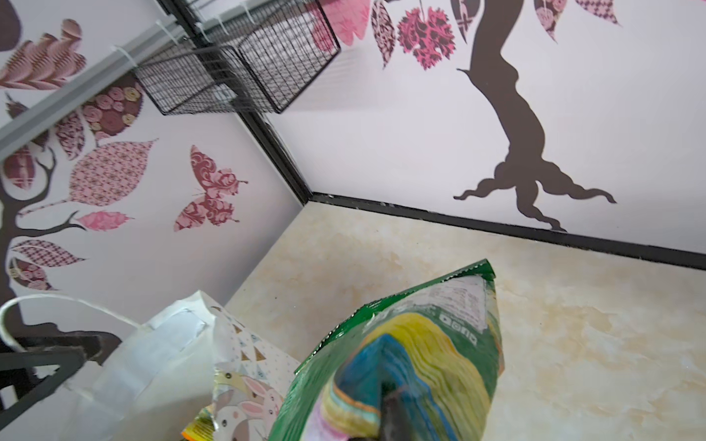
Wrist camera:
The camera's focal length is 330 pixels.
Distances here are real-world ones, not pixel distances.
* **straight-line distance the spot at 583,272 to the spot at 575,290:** 1.2 inches
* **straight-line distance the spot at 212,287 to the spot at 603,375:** 30.8 inches
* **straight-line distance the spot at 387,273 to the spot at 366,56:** 13.9 inches
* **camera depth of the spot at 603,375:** 14.3 inches
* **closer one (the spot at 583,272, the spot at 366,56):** the spot at 583,272
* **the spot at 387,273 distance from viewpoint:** 24.6 inches
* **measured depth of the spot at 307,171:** 35.6 inches
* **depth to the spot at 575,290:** 17.5 inches
